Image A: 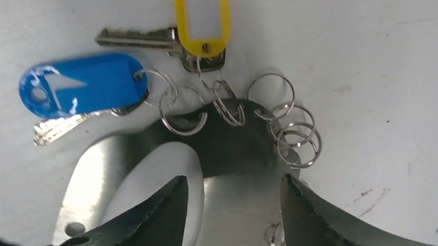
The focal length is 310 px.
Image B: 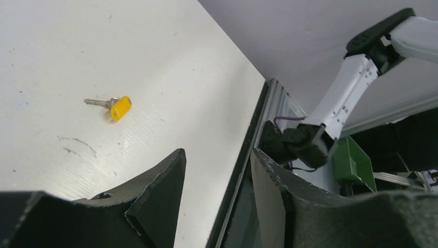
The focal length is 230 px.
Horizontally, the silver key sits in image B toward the left.
